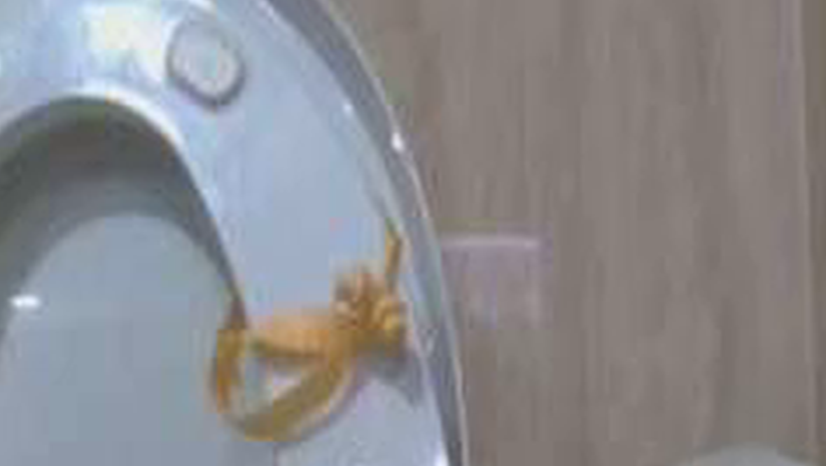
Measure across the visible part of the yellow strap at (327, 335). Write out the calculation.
True size ≈ 9.7 cm
Edges: (214, 394), (400, 298)
Size in pixels = √((400 - 214)² + (394 - 298)²) = 209 px
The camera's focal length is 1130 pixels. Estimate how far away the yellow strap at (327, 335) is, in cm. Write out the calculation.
Depth = focal length · true size / size in pixels = 1130 · 9.7 / 209 = 52.4 cm
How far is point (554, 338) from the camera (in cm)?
85.0
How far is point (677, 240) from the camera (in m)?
0.865
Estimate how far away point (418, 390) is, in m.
0.518
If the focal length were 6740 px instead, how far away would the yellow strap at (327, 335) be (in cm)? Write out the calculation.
Depth = focal length · true size / size in pixels = 6740 · 9.7 / 209 = 312.8 cm
